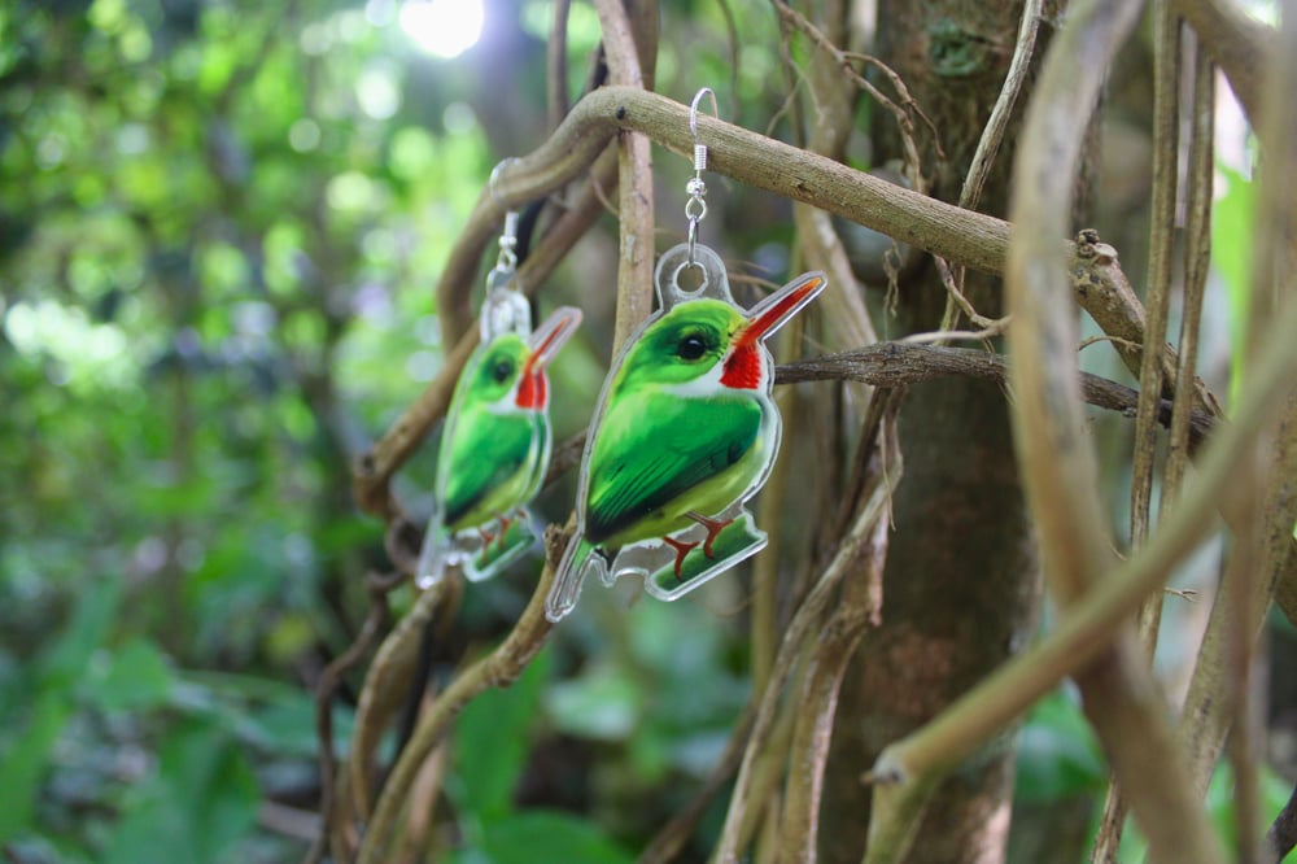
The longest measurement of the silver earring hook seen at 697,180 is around 24 millimetres.
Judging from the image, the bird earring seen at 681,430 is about 66 millimetres long.
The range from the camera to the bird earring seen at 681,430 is 205 millimetres.
